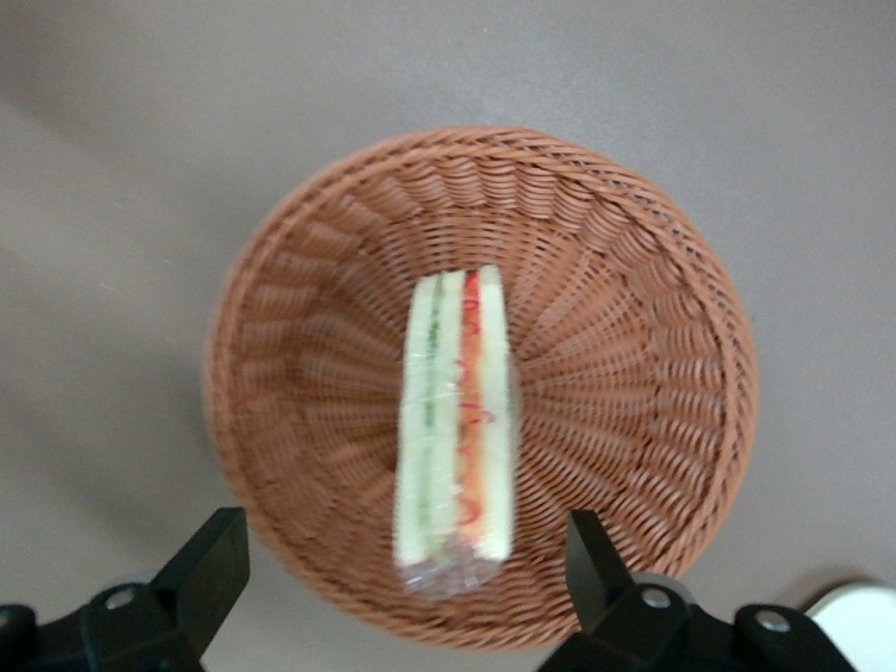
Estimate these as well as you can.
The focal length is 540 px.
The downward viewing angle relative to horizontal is 77 degrees.
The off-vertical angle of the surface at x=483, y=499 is 51 degrees.
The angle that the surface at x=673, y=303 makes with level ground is 64 degrees.
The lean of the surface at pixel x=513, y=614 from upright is 38 degrees.
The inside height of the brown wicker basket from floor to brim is 5 cm.
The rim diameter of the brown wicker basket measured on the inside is 27 cm.
